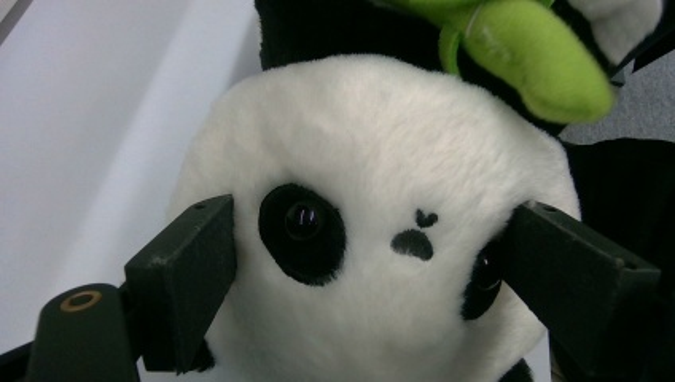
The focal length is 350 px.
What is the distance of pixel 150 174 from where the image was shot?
18.1 cm

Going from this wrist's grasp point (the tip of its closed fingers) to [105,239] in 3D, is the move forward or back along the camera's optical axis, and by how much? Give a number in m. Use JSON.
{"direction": "forward", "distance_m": 0.053}

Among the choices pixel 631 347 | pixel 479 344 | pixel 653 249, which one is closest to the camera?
pixel 631 347

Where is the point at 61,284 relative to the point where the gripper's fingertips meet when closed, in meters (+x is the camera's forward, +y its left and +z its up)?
(0.044, 0.137, -0.035)

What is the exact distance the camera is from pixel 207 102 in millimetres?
200

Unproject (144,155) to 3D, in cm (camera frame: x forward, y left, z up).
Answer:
(18.4, 10.4, 1.9)

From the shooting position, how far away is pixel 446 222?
0.09m

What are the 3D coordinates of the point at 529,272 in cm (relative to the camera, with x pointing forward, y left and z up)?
(7.7, -4.3, -1.8)

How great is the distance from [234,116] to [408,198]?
1.89 inches

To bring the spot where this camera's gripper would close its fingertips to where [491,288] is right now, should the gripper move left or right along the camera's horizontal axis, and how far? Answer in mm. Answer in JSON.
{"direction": "right", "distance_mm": 28}

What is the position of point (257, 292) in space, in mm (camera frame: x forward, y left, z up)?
(87, 20, -25)

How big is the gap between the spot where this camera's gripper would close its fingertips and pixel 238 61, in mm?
151

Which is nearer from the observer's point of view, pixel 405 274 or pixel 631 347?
pixel 631 347

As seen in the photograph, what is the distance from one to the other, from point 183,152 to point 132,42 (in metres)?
0.08

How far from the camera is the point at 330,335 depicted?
8.1 centimetres

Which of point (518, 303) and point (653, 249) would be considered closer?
point (518, 303)

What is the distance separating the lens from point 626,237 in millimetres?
263

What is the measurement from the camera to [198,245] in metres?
0.07

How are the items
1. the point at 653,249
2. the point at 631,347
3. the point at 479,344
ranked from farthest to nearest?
the point at 653,249, the point at 479,344, the point at 631,347

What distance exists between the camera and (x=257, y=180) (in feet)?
0.28

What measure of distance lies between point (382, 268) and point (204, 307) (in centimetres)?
4.2

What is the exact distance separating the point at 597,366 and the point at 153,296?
8.1 centimetres

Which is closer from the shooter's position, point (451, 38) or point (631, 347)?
point (631, 347)

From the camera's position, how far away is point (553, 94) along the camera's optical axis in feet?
0.26

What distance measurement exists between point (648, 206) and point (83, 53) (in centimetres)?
40.5

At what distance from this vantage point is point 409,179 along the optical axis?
0.08 meters

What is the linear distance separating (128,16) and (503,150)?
23.5 cm
